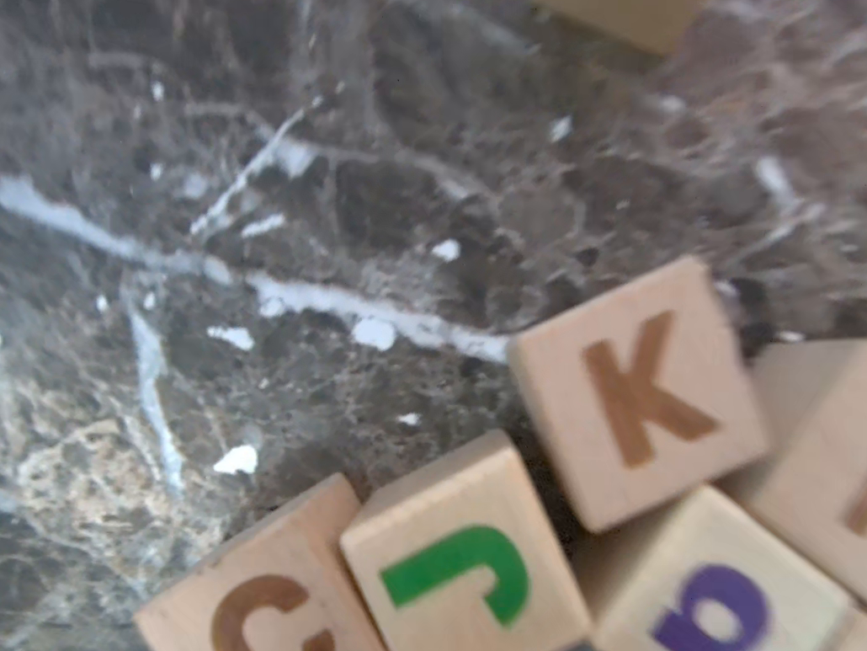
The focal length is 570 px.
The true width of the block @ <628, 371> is 3.1 cm.
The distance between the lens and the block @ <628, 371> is 8.3 cm.
